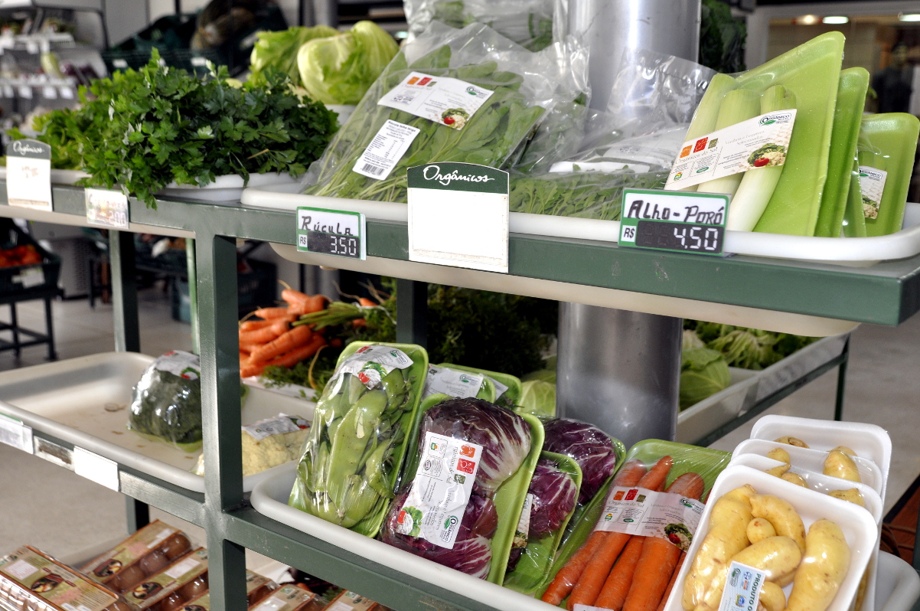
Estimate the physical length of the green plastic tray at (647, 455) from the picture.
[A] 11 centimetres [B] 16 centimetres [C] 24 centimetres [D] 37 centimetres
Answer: C
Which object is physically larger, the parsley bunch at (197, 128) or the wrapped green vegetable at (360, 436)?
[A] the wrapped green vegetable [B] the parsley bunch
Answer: B
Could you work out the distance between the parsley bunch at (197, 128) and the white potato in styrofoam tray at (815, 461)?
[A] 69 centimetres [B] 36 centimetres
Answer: A
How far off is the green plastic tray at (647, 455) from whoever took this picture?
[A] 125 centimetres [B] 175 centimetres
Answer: A
